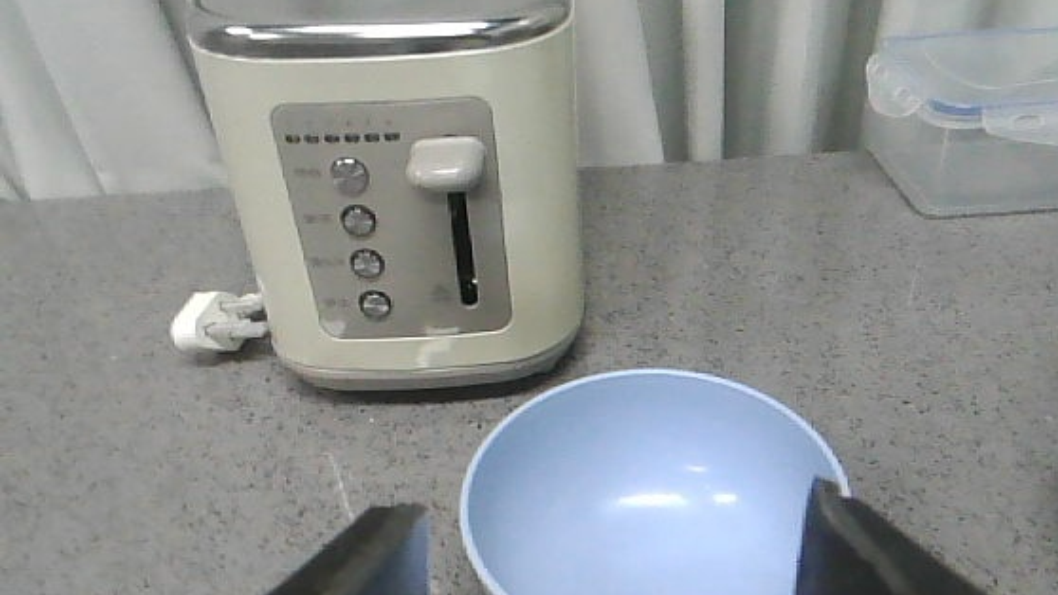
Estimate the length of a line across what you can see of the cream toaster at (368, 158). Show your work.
True span ≈ 13.9 cm
Opposite edges: (225, 164), (574, 150)
Span in the image = √((574 − 225)² + (164 − 150)²) = 349 px
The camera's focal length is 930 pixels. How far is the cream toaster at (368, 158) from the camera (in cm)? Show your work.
Distance from the camera = focal length × true span ÷ span in the image = 930 × 13.9 ÷ 349 = 37.0 cm
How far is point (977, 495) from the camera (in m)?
0.391
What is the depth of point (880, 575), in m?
0.093
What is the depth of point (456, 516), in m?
0.387
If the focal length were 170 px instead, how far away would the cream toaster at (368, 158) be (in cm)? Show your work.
Distance from the camera = focal length × true span ÷ span in the image = 170 × 13.9 ÷ 349 = 6.8 cm
